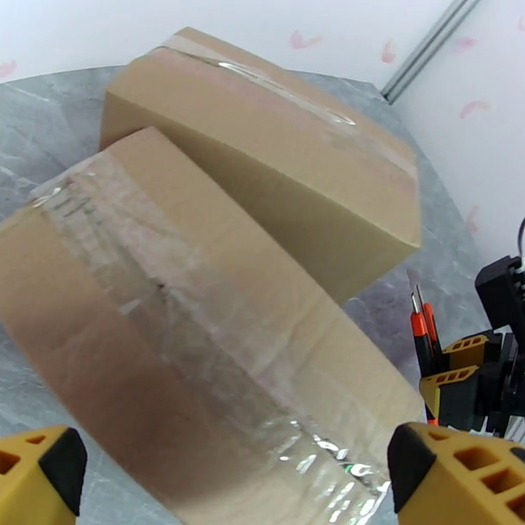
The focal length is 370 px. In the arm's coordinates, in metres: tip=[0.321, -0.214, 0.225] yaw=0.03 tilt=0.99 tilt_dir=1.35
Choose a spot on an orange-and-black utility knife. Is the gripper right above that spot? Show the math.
Orange-and-black utility knife: pixel (423, 333)
Going straight down, the gripper lands at: (199, 444)
Offset right in the image ≈ 0.213 m
Offset up in the image ≈ 0.081 m
Image right, in the arm's axes = (cos(yaw), sin(yaw)) = (cos(0.03), sin(0.03)) = (1.000, 0.030)
Image up, in the arm's axes = (-sin(yaw), cos(yaw)) = (-0.030, 1.000)
Move = offset right × image right + offset up × image up = 0.213 × (1.000, 0.030) + 0.081 × (-0.030, 1.000) = (0.211, 0.087) m
New position = tip + move = (0.321, -0.214) + (0.211, 0.087) = (0.532, -0.127) m
Length of the move = √(0.211² + 0.087²) = 0.228 m
Lined up (within 0.02 m)? 0.228 ≥ 0.02, so no
